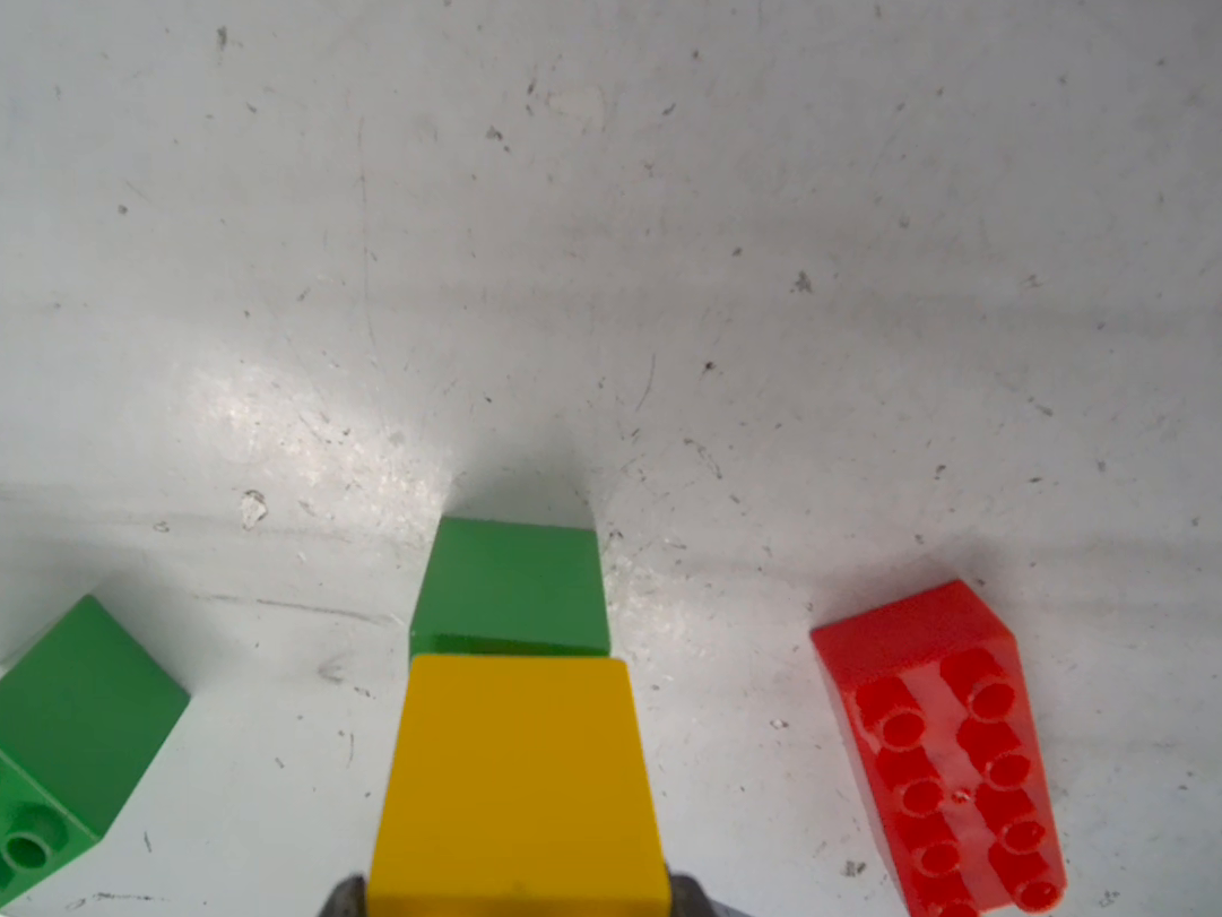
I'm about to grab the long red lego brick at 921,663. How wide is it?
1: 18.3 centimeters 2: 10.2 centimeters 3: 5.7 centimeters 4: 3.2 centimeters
4
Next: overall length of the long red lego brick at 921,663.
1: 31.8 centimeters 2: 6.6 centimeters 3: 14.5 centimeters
2
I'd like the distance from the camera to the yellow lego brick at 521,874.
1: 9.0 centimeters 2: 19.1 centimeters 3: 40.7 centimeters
1
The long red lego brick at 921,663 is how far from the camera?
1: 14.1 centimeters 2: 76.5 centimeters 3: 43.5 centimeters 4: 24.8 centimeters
1
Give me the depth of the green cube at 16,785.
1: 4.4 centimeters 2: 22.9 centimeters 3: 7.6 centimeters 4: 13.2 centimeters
4
